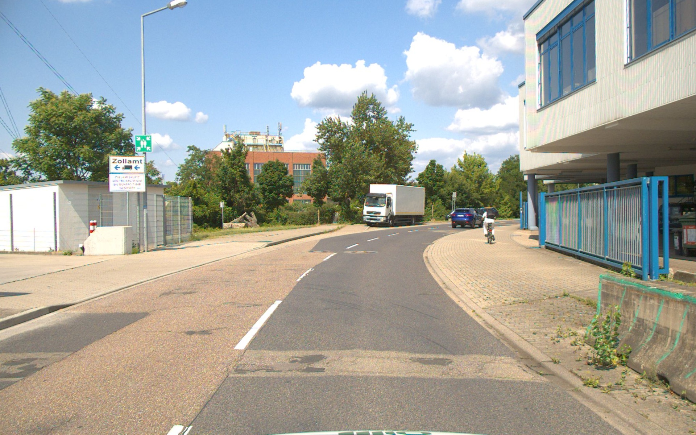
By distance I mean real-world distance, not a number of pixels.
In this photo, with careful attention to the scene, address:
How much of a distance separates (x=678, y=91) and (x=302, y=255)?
12.7 meters

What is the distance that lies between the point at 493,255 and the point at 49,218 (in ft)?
54.2

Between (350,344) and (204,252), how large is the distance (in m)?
16.1

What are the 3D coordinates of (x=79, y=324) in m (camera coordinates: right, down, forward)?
(-3.96, 1.53, 8.46)

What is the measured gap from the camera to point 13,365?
6.20 meters

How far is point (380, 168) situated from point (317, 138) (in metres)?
7.05

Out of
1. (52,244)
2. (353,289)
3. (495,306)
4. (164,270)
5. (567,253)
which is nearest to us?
(495,306)

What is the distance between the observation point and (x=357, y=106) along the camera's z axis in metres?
56.4

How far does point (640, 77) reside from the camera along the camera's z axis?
1814cm

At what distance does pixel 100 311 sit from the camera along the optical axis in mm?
9693

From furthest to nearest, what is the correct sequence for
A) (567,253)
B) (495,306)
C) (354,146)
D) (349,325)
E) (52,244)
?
(354,146) > (52,244) > (567,253) > (495,306) > (349,325)

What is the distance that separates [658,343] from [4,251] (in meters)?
25.6

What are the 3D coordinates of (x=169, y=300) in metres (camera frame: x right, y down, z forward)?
(-3.35, 1.50, 10.64)

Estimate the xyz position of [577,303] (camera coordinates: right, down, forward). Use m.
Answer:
(3.83, 1.47, 10.02)

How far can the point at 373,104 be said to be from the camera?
181 feet

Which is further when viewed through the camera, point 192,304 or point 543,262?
point 543,262

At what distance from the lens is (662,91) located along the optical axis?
667 inches

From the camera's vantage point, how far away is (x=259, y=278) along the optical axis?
13962mm

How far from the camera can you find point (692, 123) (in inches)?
786

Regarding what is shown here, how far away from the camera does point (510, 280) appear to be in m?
13.1

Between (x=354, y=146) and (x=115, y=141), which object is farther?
(x=354, y=146)

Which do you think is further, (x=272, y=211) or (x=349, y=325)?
(x=272, y=211)

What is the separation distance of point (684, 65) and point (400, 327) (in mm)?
12605
